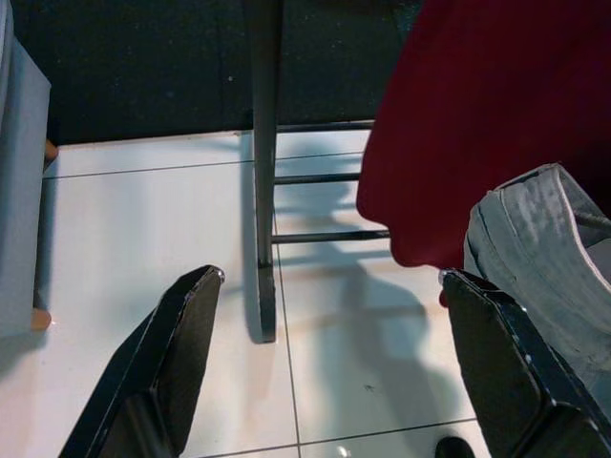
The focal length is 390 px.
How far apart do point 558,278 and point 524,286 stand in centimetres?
3.5

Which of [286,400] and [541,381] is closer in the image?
[541,381]

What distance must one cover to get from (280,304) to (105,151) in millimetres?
502

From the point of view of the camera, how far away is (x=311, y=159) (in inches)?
32.29

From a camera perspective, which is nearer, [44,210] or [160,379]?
[160,379]

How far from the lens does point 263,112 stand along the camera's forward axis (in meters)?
0.317

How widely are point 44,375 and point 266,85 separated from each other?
65.0 cm

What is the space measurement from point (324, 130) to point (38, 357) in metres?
0.681

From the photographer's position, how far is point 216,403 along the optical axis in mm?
645

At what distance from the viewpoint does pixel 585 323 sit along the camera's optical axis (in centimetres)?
27.6

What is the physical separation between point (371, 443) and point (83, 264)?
24.17 inches

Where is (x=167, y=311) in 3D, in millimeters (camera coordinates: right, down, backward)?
(-29, 18, -81)

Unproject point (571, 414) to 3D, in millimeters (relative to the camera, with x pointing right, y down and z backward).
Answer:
(44, 32, -64)

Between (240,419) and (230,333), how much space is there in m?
0.143

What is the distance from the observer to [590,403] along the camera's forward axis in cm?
6.5

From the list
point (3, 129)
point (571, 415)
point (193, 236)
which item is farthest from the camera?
point (193, 236)

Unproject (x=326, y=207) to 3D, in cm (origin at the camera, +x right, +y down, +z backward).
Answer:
(4.0, -3.9, -80.1)

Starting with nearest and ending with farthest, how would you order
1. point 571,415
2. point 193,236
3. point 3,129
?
point 571,415
point 3,129
point 193,236

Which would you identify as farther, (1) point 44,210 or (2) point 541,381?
(1) point 44,210

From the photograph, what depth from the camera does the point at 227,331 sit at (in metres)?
0.694

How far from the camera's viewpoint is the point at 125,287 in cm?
71.6

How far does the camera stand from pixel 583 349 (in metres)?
0.283

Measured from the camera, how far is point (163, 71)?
879 mm
